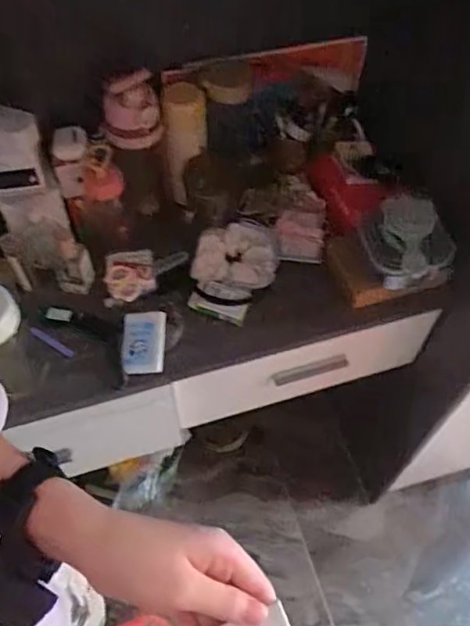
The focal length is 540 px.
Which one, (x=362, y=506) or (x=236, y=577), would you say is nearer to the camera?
(x=236, y=577)

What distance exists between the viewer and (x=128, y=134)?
0.702 meters

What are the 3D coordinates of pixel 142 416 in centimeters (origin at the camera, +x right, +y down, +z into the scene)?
(-12.6, 14.0, 74.8)

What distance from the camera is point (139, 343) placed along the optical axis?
0.710 m

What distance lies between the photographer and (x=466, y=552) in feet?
4.274

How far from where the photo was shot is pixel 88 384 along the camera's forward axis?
0.691 meters

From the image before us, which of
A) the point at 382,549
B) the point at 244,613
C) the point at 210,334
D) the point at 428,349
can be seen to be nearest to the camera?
the point at 244,613

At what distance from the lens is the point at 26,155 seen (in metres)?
0.705

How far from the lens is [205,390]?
78.1 centimetres

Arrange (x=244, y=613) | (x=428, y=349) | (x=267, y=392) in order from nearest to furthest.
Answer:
(x=244, y=613)
(x=267, y=392)
(x=428, y=349)

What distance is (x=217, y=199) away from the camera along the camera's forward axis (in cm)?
76.3

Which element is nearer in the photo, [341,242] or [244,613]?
[244,613]

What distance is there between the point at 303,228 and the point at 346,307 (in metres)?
0.133

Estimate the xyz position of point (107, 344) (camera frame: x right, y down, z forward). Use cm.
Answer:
(-17.0, 4.1, 73.0)

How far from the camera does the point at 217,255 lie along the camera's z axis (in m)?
0.774

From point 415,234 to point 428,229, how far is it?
0.018 m

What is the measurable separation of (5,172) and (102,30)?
0.782 feet

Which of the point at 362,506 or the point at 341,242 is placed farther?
the point at 362,506

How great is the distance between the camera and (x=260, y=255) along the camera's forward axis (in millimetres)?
781

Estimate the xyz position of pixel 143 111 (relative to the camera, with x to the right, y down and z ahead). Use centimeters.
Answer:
(-11.6, -25.7, 68.4)

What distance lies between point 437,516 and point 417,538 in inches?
3.11

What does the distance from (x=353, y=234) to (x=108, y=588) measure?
568 millimetres

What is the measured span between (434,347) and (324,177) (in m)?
0.349
